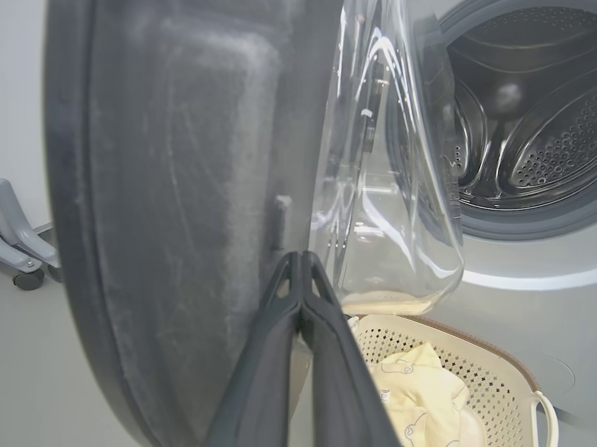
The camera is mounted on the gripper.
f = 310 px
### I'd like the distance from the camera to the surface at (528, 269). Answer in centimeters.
45.4

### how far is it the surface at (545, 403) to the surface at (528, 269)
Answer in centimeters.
18.2

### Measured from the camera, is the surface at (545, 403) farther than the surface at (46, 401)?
no

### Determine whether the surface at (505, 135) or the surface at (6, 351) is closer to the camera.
surface at (6, 351)

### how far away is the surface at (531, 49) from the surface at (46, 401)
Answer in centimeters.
108.5

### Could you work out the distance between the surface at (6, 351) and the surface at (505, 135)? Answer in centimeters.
108.9

